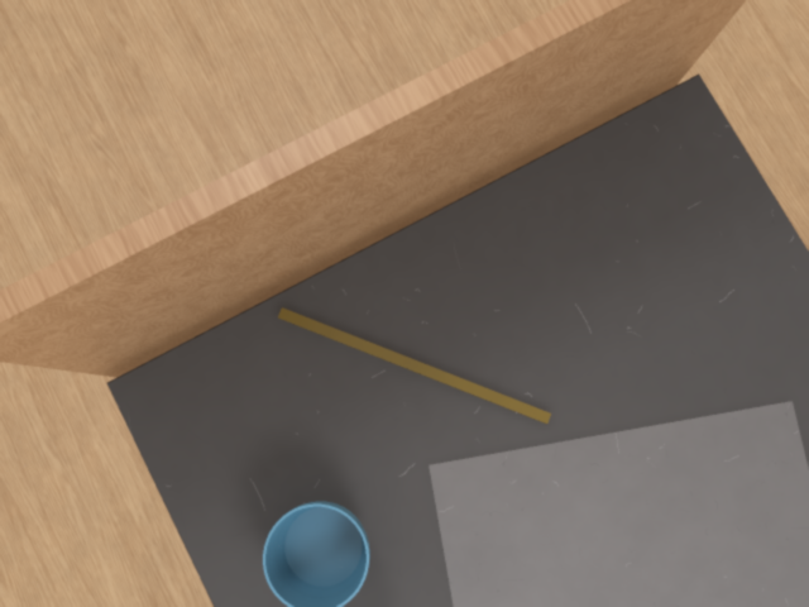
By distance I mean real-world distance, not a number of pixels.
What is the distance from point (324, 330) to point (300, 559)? Approx. 21.5 centimetres.
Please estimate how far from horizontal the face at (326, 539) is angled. Approx. 0 deg.
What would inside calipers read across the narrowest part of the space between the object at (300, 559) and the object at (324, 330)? Approx. 14.2 centimetres.
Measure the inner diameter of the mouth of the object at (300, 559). Approx. 8.6 centimetres.
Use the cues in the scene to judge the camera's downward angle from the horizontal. Approx. 82 deg.
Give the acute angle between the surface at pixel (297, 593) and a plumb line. Approx. 6 deg.
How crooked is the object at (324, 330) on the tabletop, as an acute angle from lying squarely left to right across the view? Approx. 21 deg.
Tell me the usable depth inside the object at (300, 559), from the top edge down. Approx. 6.4 centimetres.
